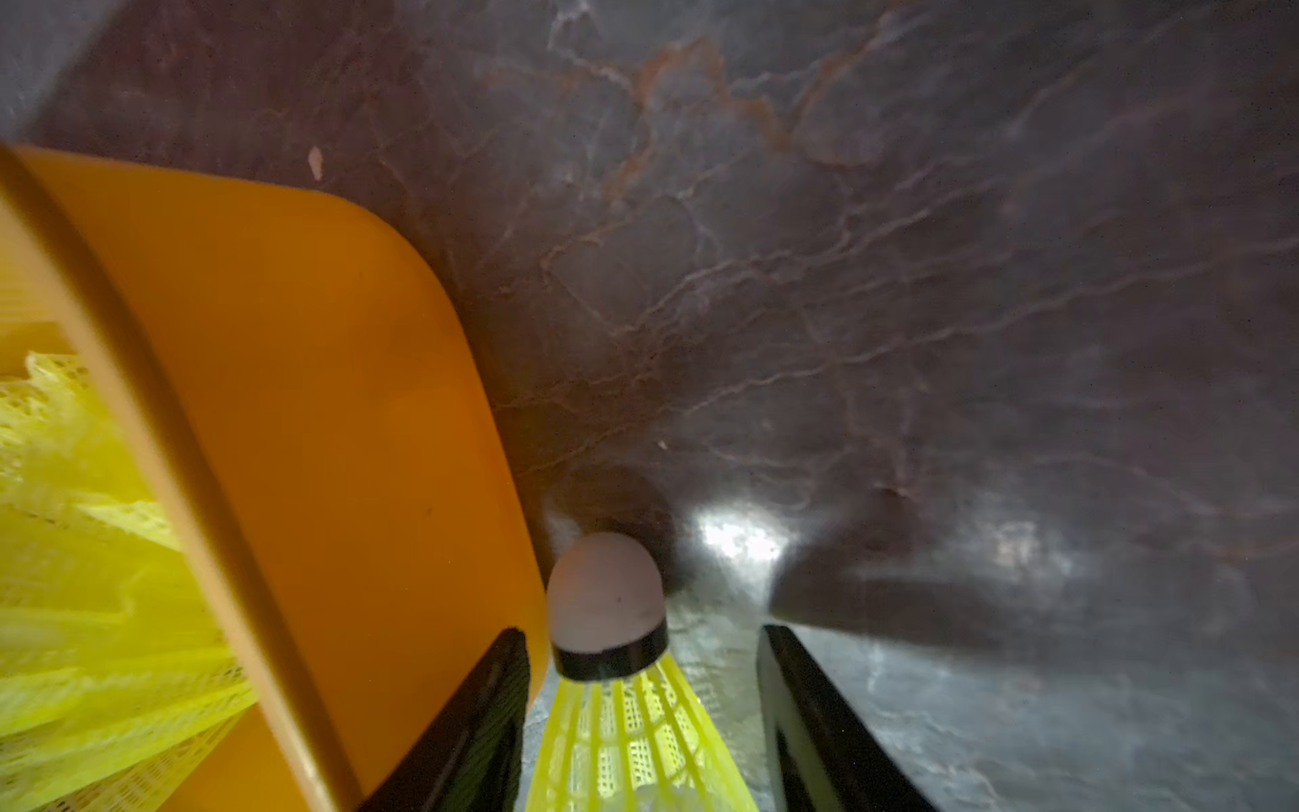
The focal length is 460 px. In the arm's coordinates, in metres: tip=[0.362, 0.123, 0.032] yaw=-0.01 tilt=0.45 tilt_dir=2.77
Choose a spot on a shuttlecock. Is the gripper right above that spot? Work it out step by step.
Shuttlecock: pixel (608, 619)
Going straight down, the gripper lands at: (643, 657)
Offset right in the image ≈ -0.006 m
Offset up in the image ≈ 0.009 m
Image right, in the arm's axes = (cos(yaw), sin(yaw)) = (cos(-0.01), sin(-0.01)) = (1.000, -0.010)
Image up, in the arm's axes = (-sin(yaw), cos(yaw)) = (0.010, 1.000)
Move = offset right · image right + offset up · image up = -0.006 · (1.000, -0.010) + 0.009 · (0.010, 1.000) = (-0.006, 0.009) m
New position = tip + move = (0.362, 0.123) + (-0.006, 0.009) = (0.356, 0.132) m
Distance to move = √((-0.006)² + 0.009²) = 0.011 m
Lined up (within 0.02 m)? 0.011 < 0.02, so yes
